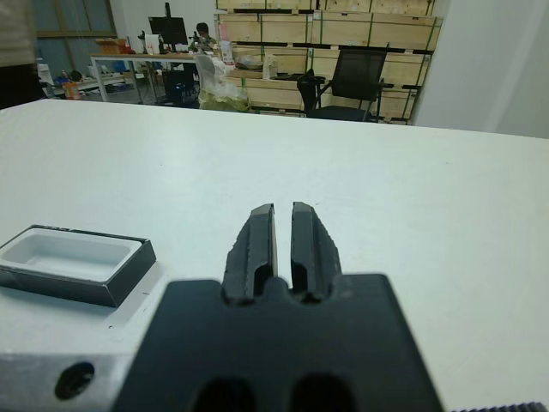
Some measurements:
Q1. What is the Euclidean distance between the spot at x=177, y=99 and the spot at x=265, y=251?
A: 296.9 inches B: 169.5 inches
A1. B: 169.5 inches

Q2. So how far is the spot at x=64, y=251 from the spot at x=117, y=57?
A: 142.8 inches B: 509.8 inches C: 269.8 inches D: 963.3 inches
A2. A: 142.8 inches

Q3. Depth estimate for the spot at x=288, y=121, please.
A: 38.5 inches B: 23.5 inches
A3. B: 23.5 inches

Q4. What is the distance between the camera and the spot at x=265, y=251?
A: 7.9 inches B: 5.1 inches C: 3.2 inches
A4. C: 3.2 inches

